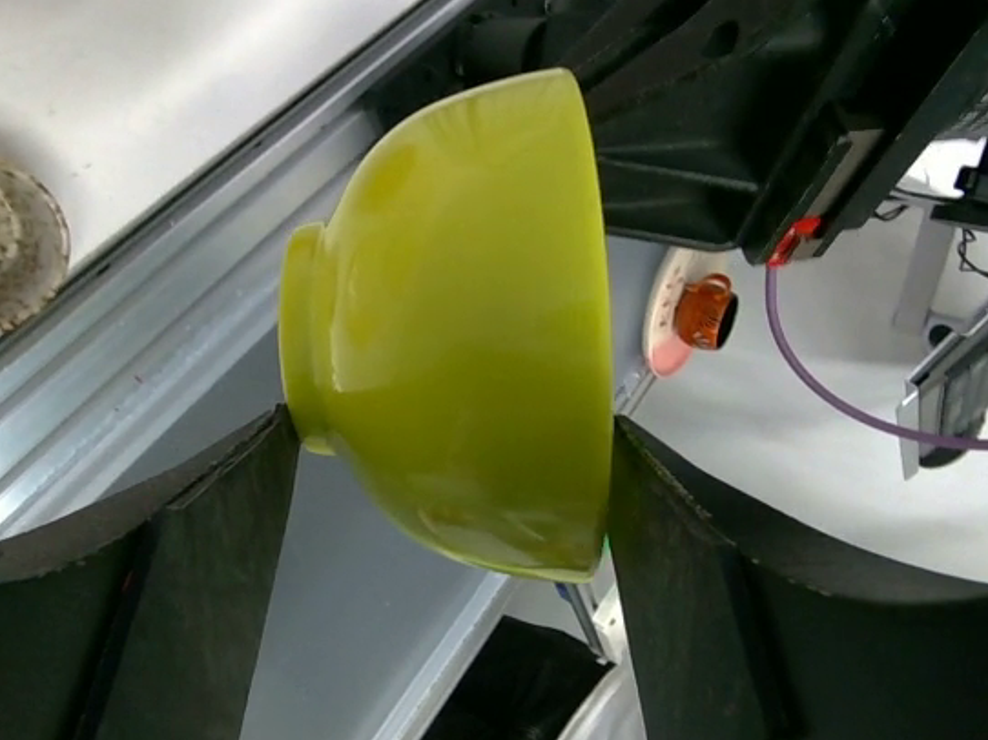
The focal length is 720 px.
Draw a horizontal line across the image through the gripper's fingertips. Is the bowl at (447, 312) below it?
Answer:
no
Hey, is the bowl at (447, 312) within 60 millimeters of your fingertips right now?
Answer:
yes
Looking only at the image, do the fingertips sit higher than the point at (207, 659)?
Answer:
yes
